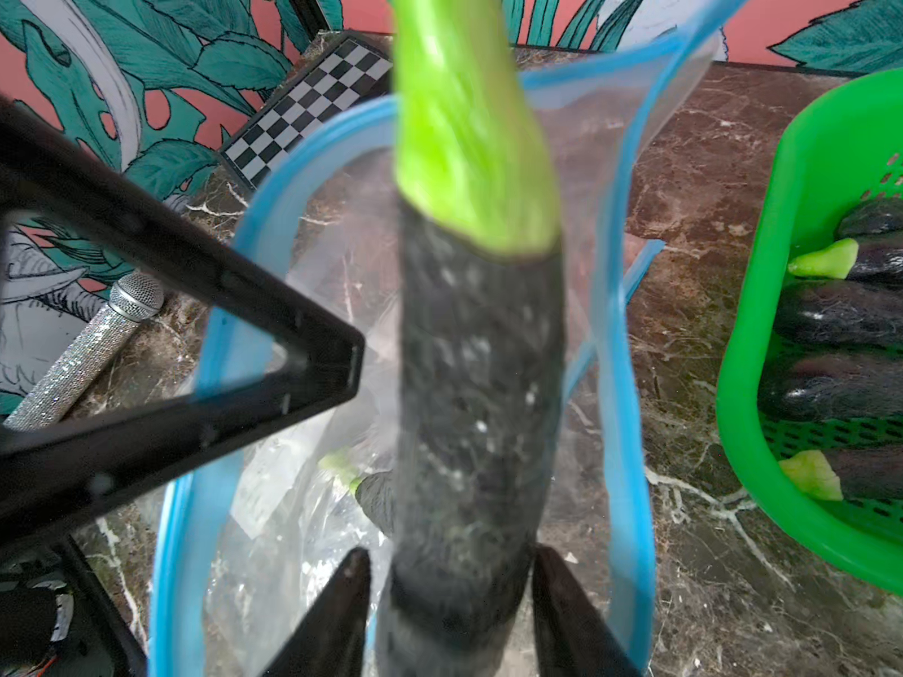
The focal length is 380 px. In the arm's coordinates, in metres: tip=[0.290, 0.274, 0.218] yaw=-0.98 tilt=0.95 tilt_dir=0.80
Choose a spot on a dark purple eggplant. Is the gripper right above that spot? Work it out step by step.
Dark purple eggplant: at (882, 469)
Where the gripper would land: (528, 556)
Offset right in the image: about 0.196 m
Offset up in the image: about 0.043 m
Image right, in the arm's axes = (cos(yaw), sin(yaw)) = (cos(-0.98), sin(-0.98)) = (0.557, -0.830)
Image up, in the arm's axes = (-sin(yaw), cos(yaw)) = (0.830, 0.557)
Move = offset right * image right + offset up * image up = 0.196 * (0.557, -0.830) + 0.043 * (0.830, 0.557) = (0.145, -0.139) m
New position = tip + move = (0.290, 0.274) + (0.145, -0.139) = (0.435, 0.135) m
Distance to move = sqrt(0.145^2 + (-0.139)^2) = 0.201 m
Lined up (within 0.02 m)? 0.201 >= 0.02, so no
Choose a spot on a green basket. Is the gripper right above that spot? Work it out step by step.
Green basket: at (897, 135)
Where the gripper would land: (528, 556)
Offset right in the image: about 0.244 m
Offset up in the image: about 0.215 m
Image right, in the arm's axes = (cos(yaw), sin(yaw)) = (cos(-0.98), sin(-0.98)) = (0.557, -0.830)
Image up, in the arm's axes = (-sin(yaw), cos(yaw)) = (0.830, 0.557)
Move = offset right * image right + offset up * image up = 0.244 * (0.557, -0.830) + 0.215 * (0.830, 0.557) = (0.314, -0.083) m
New position = tip + move = (0.290, 0.274) + (0.314, -0.083) = (0.604, 0.191) m
Distance to move = sqrt(0.314^2 + (-0.083)^2) = 0.325 m
Lined up (within 0.02 m)? 0.325 >= 0.02, so no
